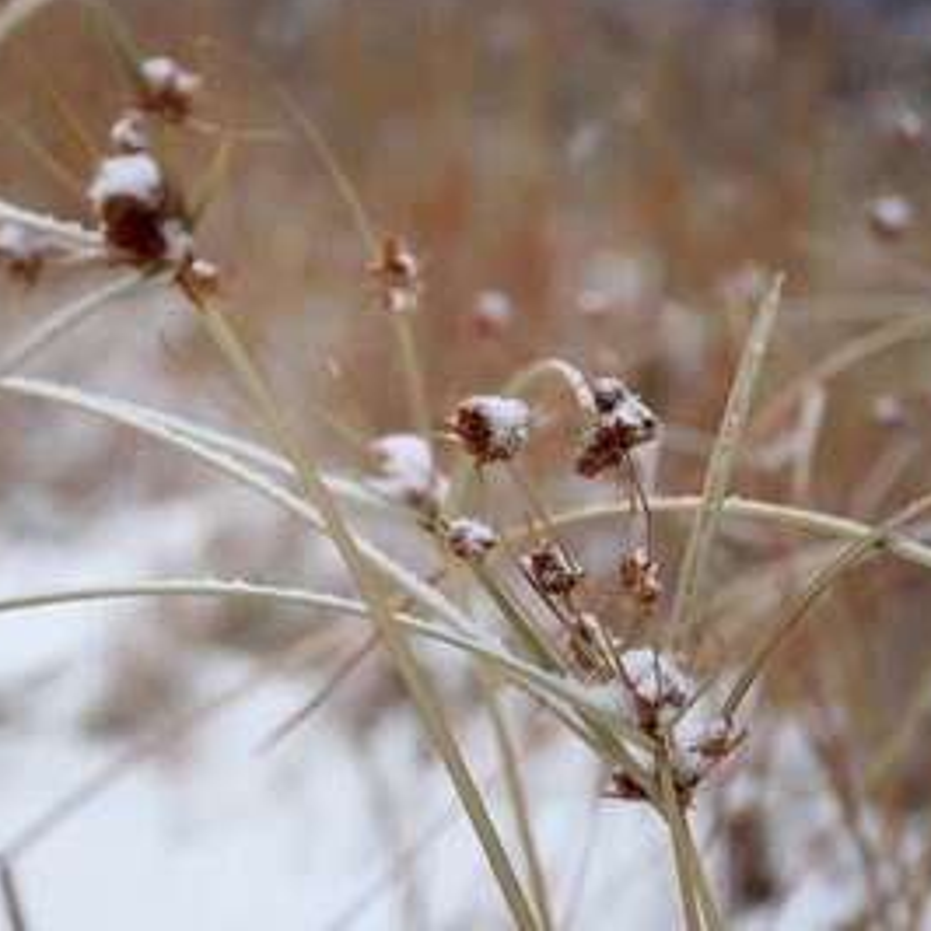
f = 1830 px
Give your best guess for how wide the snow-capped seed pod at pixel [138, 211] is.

Approx. 0.009 metres.

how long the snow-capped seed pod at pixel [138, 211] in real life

Approx. 0.014 metres.

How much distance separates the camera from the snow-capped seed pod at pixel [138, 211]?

Approx. 0.216 metres.

